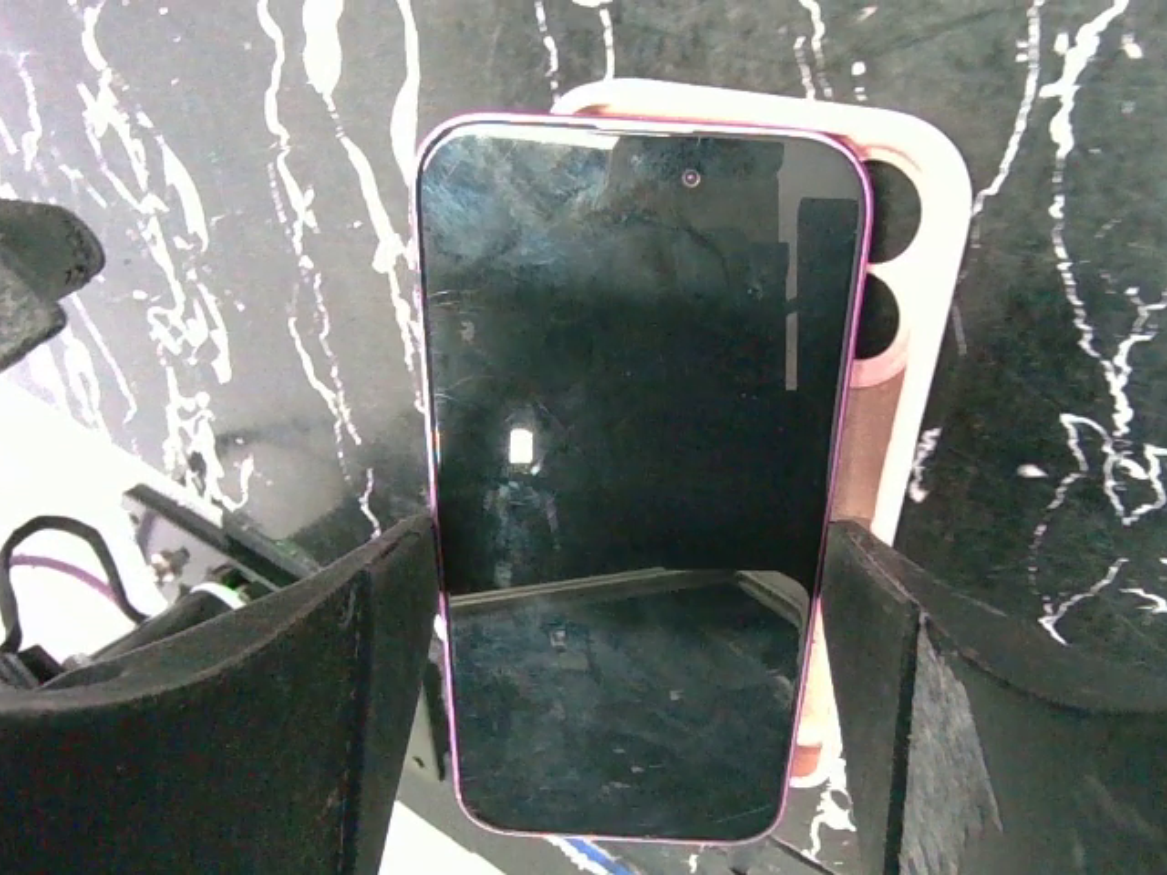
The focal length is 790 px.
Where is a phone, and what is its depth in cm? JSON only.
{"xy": [640, 247], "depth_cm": 12.5}
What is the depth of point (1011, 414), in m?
0.133
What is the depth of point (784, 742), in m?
0.155
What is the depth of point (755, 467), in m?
0.137
